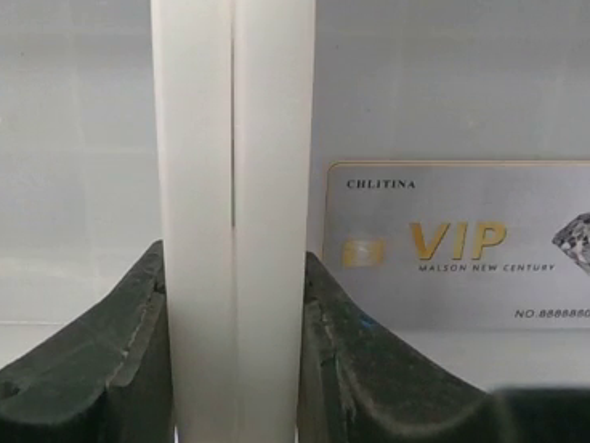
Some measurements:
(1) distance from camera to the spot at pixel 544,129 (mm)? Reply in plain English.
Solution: The depth is 184 millimetres.
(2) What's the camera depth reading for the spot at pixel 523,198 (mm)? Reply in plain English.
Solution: The depth is 189 millimetres.
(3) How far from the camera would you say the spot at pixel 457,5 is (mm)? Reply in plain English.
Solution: Estimated at 168 millimetres.
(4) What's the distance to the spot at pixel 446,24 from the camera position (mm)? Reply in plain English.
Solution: It's about 170 millimetres away.
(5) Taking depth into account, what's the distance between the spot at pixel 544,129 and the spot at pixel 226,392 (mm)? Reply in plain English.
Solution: Around 116 millimetres.
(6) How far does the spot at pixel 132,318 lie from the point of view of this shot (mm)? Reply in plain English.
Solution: That's 101 millimetres.
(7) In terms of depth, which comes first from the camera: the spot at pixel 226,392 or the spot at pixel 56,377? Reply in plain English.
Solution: I'd say the spot at pixel 56,377.
